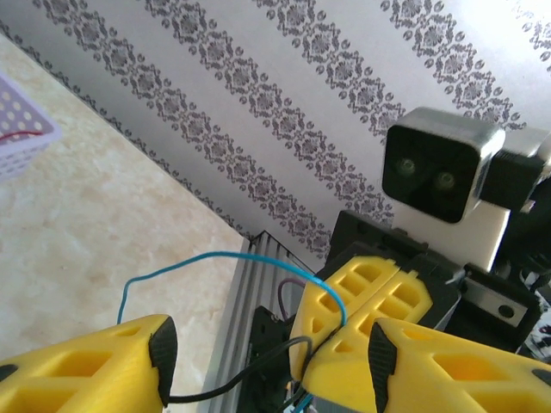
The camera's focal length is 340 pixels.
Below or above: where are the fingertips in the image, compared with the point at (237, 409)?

Above.

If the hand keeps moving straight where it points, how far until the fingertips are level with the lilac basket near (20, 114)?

Approximately 30.8 cm.

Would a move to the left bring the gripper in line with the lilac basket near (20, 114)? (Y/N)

Y.

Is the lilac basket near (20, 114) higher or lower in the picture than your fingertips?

Higher.

